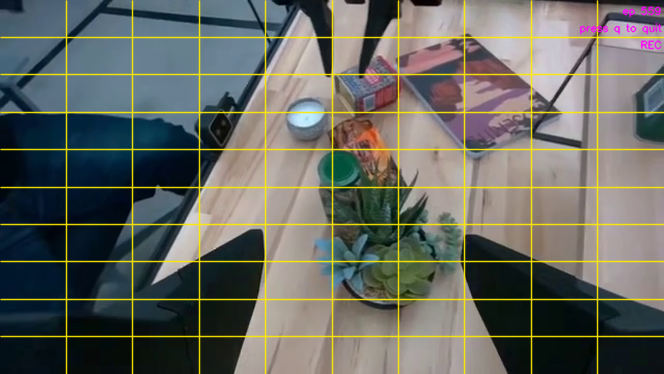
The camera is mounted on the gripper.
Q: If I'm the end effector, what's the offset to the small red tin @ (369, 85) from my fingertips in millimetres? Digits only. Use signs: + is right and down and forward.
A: 41, -25, 413
